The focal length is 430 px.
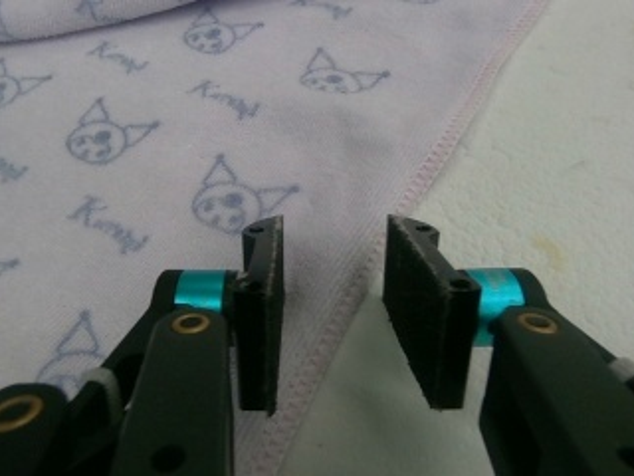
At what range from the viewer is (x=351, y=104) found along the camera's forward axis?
0.439 feet

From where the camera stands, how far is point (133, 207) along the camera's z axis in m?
0.11

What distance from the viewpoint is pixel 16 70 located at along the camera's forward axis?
0.514 ft

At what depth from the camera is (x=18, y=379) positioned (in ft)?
0.28

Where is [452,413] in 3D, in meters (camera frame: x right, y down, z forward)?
(0.030, 0.039, 0.097)

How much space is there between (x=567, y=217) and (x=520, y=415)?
0.08m

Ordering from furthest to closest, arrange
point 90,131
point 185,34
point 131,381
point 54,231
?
point 185,34
point 90,131
point 54,231
point 131,381

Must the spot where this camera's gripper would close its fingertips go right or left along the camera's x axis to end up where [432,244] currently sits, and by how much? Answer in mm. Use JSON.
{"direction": "right", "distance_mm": 21}

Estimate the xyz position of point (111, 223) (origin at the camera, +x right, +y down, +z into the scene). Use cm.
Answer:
(-5.3, -0.4, 10.9)

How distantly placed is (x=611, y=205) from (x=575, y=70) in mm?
56

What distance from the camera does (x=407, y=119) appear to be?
0.424ft

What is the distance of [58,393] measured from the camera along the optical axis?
0.182 feet

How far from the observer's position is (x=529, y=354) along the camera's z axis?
2.49 inches

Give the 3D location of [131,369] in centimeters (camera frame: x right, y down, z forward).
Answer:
(-3.0, 2.1, 6.8)

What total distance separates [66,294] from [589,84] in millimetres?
171

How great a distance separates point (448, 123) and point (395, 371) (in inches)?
3.18

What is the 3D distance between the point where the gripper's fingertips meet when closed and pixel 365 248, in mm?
16

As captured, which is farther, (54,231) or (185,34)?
(185,34)

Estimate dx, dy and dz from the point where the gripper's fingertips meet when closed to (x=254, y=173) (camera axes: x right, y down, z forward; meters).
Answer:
(-0.019, -0.024, 0.005)

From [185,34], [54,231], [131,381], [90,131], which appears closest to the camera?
[131,381]

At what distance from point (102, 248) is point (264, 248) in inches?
1.90

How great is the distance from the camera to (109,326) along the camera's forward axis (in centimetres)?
9.2

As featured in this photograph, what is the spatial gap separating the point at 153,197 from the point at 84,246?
0.02m

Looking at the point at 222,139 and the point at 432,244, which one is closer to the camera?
the point at 432,244

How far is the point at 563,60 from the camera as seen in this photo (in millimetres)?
156

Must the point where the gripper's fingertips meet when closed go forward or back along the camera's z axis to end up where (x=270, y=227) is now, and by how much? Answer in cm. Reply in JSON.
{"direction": "back", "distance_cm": 2.3}

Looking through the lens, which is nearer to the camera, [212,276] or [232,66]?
[212,276]
